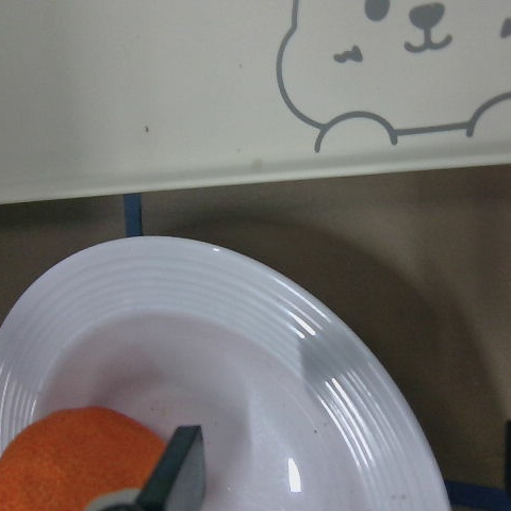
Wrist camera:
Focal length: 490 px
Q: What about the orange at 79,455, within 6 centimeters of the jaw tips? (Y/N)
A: N
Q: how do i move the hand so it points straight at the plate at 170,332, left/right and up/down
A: left: 7.2 centimeters, up: 2.2 centimeters
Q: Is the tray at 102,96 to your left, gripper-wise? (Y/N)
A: Y
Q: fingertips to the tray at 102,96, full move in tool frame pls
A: left: 10.7 centimeters, up: 12.4 centimeters, forward: 7.3 centimeters
